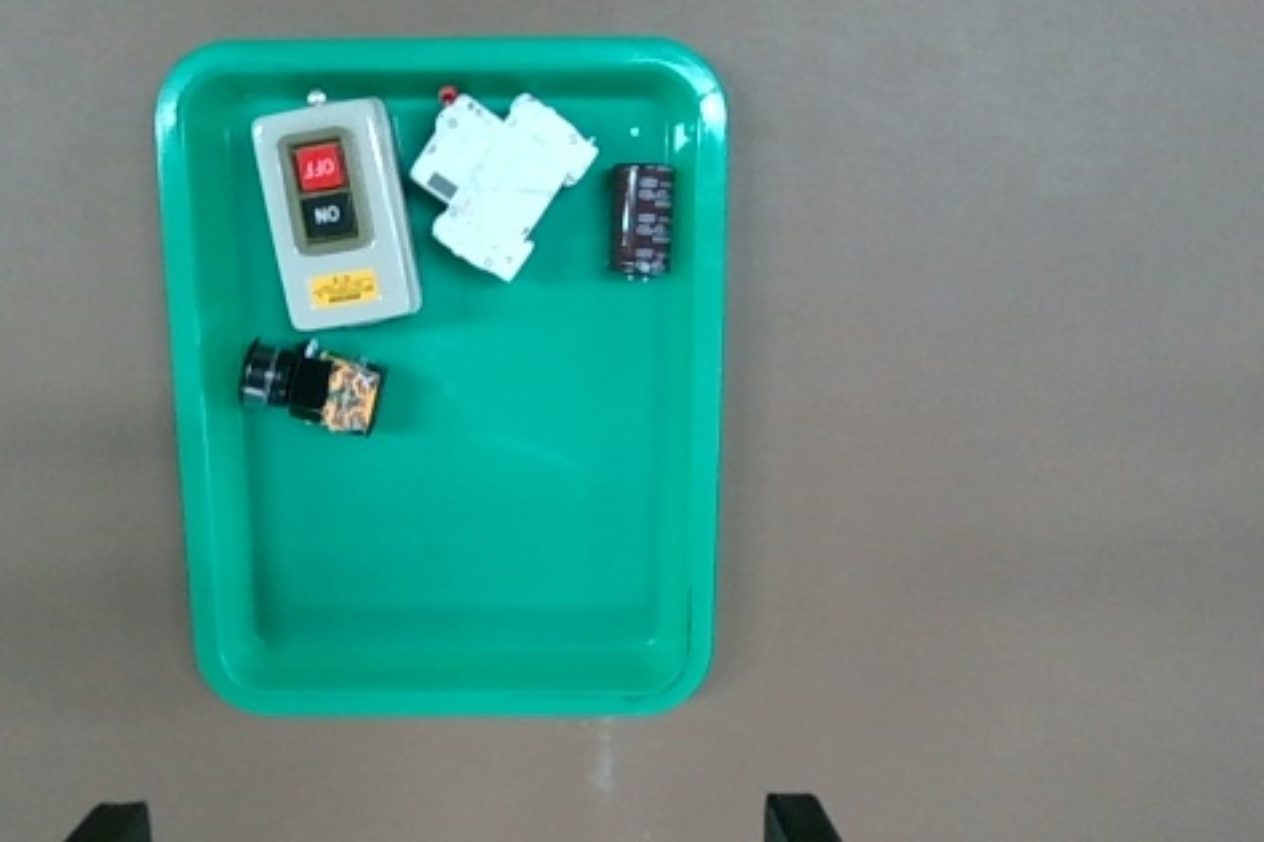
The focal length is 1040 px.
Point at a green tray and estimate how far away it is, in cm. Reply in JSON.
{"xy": [506, 554], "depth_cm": 54.6}
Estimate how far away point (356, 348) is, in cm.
52.4
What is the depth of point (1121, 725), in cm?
56.6
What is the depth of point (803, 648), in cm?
55.8
